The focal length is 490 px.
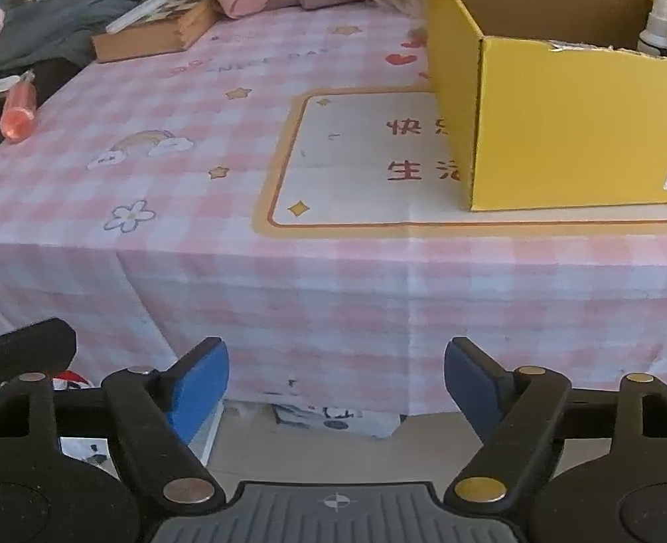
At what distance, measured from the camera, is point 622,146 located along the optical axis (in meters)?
0.267

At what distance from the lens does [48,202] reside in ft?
1.232

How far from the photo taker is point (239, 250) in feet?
1.018

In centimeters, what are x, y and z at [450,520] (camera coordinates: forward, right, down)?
(5.2, 1.4, 3.0)

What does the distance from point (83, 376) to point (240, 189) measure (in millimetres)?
294

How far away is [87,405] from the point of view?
8.3cm

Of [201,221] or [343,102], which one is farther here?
[343,102]

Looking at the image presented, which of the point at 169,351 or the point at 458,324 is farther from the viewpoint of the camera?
the point at 169,351

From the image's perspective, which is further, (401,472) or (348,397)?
(401,472)

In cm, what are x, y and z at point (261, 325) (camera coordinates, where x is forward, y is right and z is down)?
(35.2, -5.1, 3.9)

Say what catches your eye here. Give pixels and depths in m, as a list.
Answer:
- small white spray bottle [656,25]: 0.329 m
- pink checked table [190,197]: 0.356 m
- red-orange tube [18,113]: 0.452 m
- yellow cardboard box [602,123]: 0.257 m

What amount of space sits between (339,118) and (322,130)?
0.024 meters

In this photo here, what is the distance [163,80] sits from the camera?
52.8 centimetres

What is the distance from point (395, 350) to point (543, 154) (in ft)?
0.550

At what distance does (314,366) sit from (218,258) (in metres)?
0.122

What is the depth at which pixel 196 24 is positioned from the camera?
614mm

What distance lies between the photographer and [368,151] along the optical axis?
0.375 m

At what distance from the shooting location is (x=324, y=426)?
98.7 centimetres
